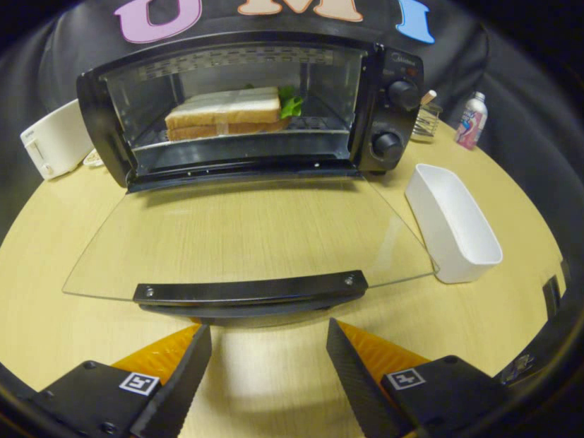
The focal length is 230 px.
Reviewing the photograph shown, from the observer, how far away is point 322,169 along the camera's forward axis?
0.229 m

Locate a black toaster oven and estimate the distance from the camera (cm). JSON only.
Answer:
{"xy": [389, 92], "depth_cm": 17.3}

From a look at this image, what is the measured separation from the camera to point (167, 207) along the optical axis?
220 mm

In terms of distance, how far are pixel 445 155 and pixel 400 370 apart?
475 mm

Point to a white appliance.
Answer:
[57,141]

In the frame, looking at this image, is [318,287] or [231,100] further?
[231,100]

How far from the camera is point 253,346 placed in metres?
0.140

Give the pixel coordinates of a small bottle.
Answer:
[472, 120]

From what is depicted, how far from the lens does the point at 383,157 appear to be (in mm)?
227

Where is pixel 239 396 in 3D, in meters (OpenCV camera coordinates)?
(-0.033, 0.140, 0.110)

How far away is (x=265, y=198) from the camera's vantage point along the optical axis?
23.3 centimetres

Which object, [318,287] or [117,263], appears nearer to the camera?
[318,287]

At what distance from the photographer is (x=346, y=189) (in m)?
0.251

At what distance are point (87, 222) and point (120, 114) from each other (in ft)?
0.514

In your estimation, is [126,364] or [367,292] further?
[367,292]

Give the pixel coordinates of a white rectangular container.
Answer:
(453, 226)

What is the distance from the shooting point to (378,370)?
7.4 centimetres

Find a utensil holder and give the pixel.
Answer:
(426, 119)

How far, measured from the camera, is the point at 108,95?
129 mm

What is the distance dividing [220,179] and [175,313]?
0.148 m

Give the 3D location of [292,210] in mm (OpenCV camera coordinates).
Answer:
(1, -10, 225)

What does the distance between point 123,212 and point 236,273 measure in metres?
0.162
